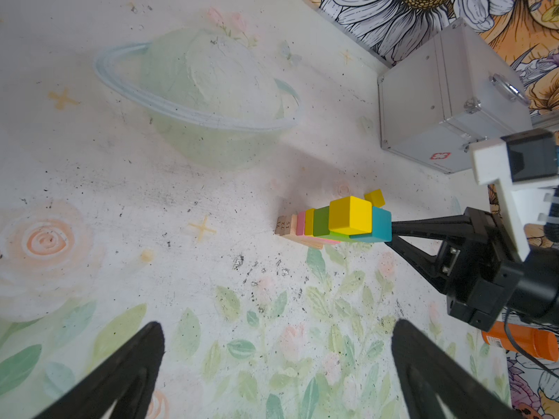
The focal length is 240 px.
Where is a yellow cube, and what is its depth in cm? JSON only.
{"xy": [349, 220], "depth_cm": 22.3}
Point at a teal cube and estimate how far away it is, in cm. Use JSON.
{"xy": [382, 229], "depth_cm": 24.1}
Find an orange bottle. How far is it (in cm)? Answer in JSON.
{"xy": [538, 342], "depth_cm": 46.9}
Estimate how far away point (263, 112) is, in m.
0.36
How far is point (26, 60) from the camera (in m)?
0.23
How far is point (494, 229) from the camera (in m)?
0.21
